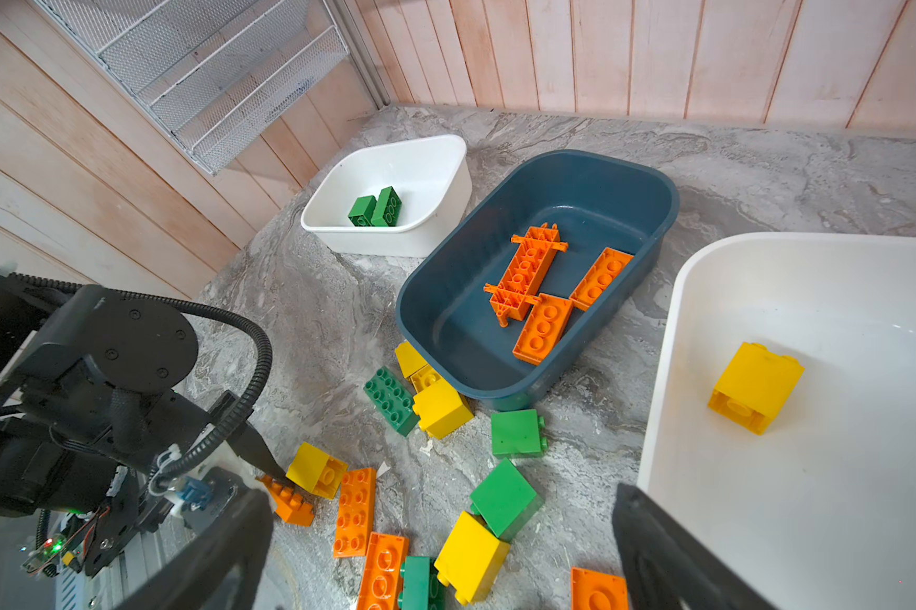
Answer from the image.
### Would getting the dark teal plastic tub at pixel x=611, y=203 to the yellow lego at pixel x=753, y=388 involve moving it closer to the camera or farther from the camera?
closer

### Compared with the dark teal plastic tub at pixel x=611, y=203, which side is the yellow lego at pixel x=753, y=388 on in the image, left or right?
right

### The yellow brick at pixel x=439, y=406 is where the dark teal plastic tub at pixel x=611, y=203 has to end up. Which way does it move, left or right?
left

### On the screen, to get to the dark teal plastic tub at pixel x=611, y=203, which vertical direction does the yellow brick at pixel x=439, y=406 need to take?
up

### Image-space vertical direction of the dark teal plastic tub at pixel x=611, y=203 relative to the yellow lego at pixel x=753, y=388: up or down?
up

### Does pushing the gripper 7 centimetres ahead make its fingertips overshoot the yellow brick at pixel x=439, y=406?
No.

